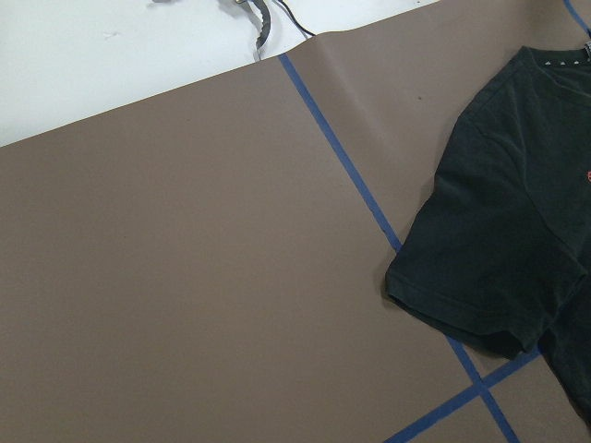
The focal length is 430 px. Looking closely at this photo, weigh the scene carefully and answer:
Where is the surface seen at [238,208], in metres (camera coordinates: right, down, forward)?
(-0.056, -0.016, 0.421)

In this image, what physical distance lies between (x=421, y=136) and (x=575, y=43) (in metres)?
0.271

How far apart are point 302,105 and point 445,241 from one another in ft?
0.682

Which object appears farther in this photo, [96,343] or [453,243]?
[453,243]

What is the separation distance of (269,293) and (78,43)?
0.452m

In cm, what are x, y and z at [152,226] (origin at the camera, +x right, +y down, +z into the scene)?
(-13.5, 0.2, 40.5)

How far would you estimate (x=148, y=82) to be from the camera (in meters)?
0.574

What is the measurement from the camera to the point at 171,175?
425 mm

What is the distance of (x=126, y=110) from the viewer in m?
0.444

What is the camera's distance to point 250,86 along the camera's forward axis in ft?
1.542

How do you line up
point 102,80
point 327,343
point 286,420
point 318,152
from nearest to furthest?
1. point 286,420
2. point 327,343
3. point 318,152
4. point 102,80

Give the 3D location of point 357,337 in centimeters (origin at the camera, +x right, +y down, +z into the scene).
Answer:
(5.6, 10.3, 38.9)

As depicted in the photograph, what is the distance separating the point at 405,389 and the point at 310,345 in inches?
3.62

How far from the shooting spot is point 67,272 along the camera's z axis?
1.253 ft

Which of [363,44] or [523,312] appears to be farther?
[363,44]

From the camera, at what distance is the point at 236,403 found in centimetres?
35.9

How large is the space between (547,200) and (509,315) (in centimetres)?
14.0

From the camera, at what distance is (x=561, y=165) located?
47.4cm

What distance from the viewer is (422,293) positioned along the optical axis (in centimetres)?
40.7

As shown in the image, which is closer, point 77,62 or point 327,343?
point 327,343

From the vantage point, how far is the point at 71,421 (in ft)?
1.120

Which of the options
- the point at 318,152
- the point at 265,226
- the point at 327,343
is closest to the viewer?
the point at 327,343

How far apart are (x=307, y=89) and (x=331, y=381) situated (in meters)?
0.304
